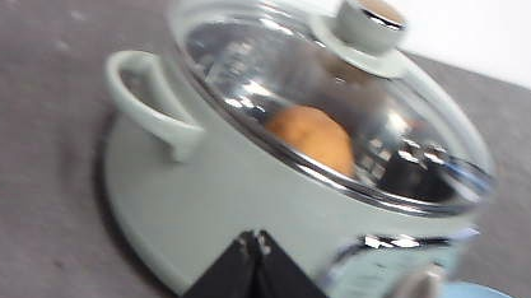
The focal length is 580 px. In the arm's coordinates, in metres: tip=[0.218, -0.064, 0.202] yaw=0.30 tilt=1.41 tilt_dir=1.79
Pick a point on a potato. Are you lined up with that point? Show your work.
Potato: pixel (311, 136)
Spot straight below the gripper: below the image
Error right in the image ≈ 0.077 m
Error up in the image ≈ 0.219 m
Image right, in the arm's axes = (cos(yaw), sin(yaw)) = (cos(0.30), sin(0.30)) = (0.955, 0.296)
Image up, in the arm's axes = (-sin(yaw), cos(yaw)) = (-0.296, 0.955)
Move = error right × image right + error up × image up = 0.077 × (0.955, 0.296) + 0.219 × (-0.296, 0.955) = (0.009, 0.232) m
Target = tip + move = (0.218, -0.064) + (0.009, 0.232) = (0.227, 0.168) m
Distance to move = √(0.009² + 0.232²) = 0.232 m
Lined up (within 0.02 m)? 0.232 ≥ 0.02, so no
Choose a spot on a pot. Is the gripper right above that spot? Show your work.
Pot: pixel (206, 196)
Spot straight below the gripper: below the image
Error right in the image ≈ 0.017 m
Error up in the image ≈ 0.143 m
Image right, in the arm's axes = (cos(yaw), sin(yaw)) = (cos(0.30), sin(0.30)) = (0.955, 0.296)
Image up, in the arm's axes = (-sin(yaw), cos(yaw)) = (-0.296, 0.955)
Move = error right × image right + error up × image up = 0.017 × (0.955, 0.296) + 0.143 × (-0.296, 0.955) = (-0.026, 0.142) m
Target = tip + move = (0.218, -0.064) + (-0.026, 0.142) = (0.192, 0.078) m
Distance to move = √((-0.026)² + 0.142²) = 0.144 m
Lined up (within 0.02 m)? 0.144 ≥ 0.02, so no
